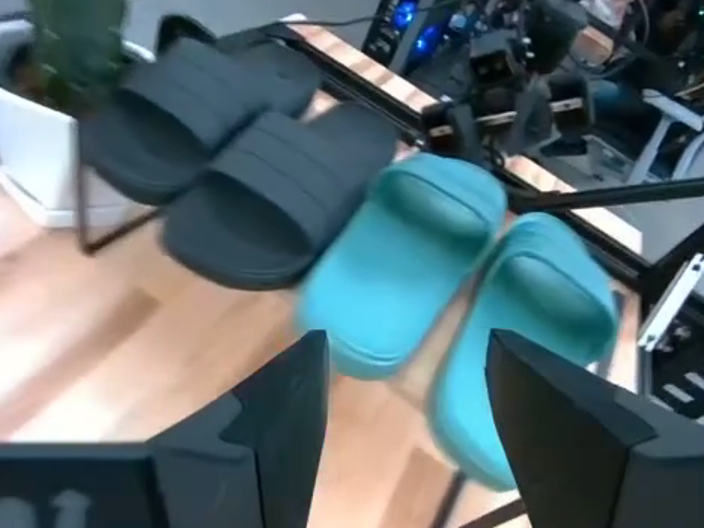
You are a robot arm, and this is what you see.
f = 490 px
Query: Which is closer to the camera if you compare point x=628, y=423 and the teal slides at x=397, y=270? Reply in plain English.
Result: That would be point x=628, y=423.
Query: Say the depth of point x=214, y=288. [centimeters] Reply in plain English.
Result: It's roughly 49.2cm from the lens.
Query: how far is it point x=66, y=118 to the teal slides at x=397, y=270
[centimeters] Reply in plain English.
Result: That's roughly 27.0cm.
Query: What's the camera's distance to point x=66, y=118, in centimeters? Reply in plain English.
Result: The depth is 36.6cm.
